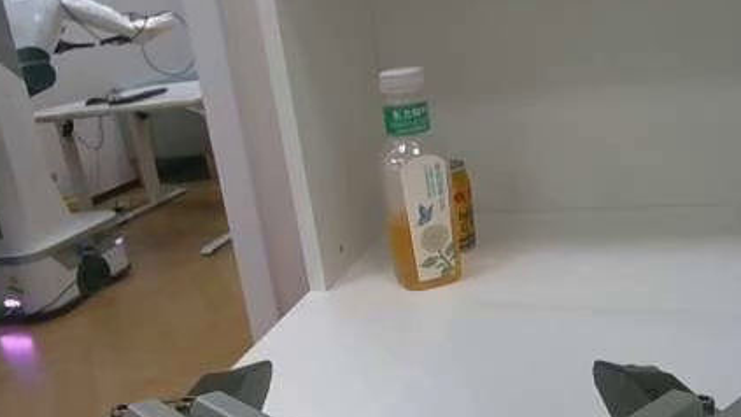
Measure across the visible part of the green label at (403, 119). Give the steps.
True size ≈ 3.9 cm
Opposite edges: (385, 122), (428, 116)
Size in the image = √((428 − 385)² + (122 − 116)²) = 43 px
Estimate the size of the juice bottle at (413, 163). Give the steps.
True size ≈ 20.3 cm
Opposite edges: (403, 69), (428, 288)
Size in the image = √((428 − 403)² + (288 − 69)²) = 220 px
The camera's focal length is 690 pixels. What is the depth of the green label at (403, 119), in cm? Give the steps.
Distance from the camera = focal length × true size ÷ size in the image = 690 × 3.9 ÷ 43 = 62.6 cm
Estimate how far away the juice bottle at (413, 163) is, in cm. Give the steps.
Distance from the camera = focal length × true size ÷ size in the image = 690 × 20.3 ÷ 220 = 63.7 cm
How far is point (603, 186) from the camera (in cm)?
80.4
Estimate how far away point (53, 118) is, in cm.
343.4
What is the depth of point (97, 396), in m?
2.10
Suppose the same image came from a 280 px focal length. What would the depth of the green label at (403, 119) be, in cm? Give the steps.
Distance from the camera = focal length × true size ÷ size in the image = 280 × 3.9 ÷ 43 = 25.4 cm
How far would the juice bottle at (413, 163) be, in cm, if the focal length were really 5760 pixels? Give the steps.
Distance from the camera = focal length × true size ÷ size in the image = 5760 × 20.3 ÷ 220 = 531.5 cm
